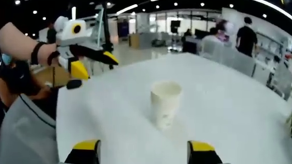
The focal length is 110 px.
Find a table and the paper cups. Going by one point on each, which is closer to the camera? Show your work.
Table: at (230, 123), depth: about 26.2 cm
Paper cups: at (165, 103), depth: about 22.9 cm
Compare the depths: 22.9 < 26.2
Closer: paper cups
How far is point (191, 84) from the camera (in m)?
0.472
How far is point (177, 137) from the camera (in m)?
0.250
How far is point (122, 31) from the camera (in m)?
4.595
